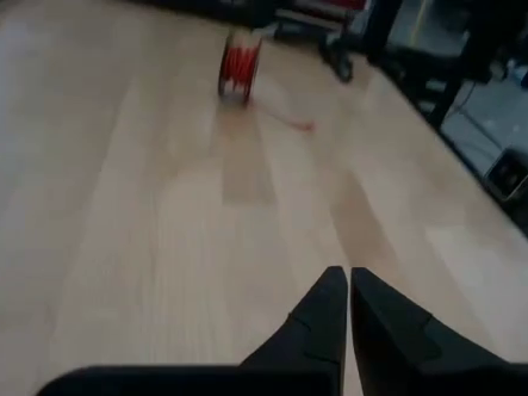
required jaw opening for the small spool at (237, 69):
3.9 cm.
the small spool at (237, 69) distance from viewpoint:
41.1 cm.
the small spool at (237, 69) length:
6.8 cm.
